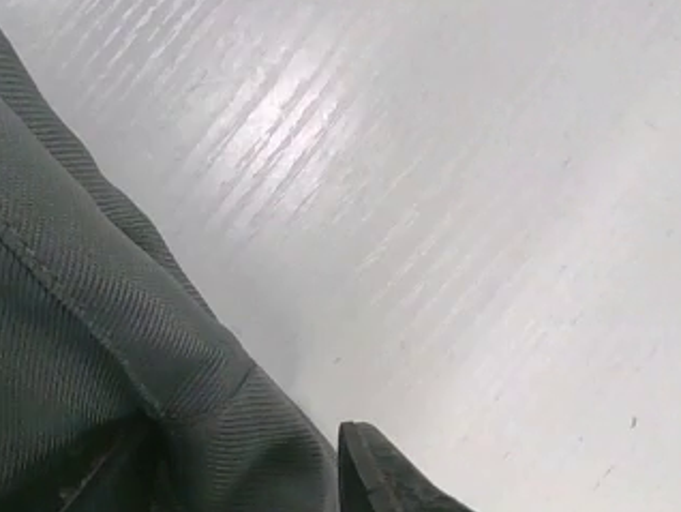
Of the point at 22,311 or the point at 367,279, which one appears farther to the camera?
the point at 367,279

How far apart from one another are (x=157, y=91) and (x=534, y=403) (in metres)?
0.111

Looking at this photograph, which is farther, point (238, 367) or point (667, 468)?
point (667, 468)

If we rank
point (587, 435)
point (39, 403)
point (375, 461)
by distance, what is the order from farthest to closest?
point (587, 435)
point (39, 403)
point (375, 461)

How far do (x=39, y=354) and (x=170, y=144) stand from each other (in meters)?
0.043

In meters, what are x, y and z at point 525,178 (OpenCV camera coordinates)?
(0.038, -0.016, 0.181)

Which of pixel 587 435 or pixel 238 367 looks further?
pixel 587 435

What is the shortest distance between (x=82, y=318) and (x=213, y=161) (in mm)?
38

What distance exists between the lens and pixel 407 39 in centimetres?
16.3

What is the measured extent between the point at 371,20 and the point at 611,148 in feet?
0.210

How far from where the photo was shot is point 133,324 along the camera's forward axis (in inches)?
5.26

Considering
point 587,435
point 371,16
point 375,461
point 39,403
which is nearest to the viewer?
point 375,461

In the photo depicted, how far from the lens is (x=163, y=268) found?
0.480 ft

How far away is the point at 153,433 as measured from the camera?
0.470 ft

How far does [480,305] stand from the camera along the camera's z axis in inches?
7.21

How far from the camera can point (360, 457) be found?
4.65 inches

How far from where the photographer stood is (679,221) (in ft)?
0.663

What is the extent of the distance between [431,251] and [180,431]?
65 millimetres

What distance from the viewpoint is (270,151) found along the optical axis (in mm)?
156

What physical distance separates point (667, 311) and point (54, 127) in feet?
0.484

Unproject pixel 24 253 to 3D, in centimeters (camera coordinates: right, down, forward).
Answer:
(-4.8, 0.0, 12.5)

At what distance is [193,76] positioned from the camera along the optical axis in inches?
5.79

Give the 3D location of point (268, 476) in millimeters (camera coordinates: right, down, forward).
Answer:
(-13, 39, 146)
